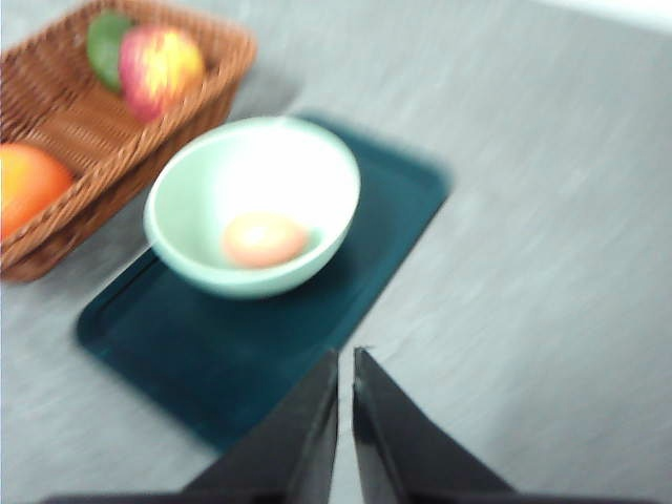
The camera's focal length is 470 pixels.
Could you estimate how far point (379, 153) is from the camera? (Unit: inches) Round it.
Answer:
16 inches
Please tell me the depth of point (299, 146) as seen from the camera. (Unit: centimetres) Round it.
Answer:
34 centimetres
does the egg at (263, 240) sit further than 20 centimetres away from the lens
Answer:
yes
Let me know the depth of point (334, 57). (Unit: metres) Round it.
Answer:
0.50 metres
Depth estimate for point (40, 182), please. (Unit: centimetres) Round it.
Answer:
33 centimetres
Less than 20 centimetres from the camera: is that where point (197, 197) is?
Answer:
no
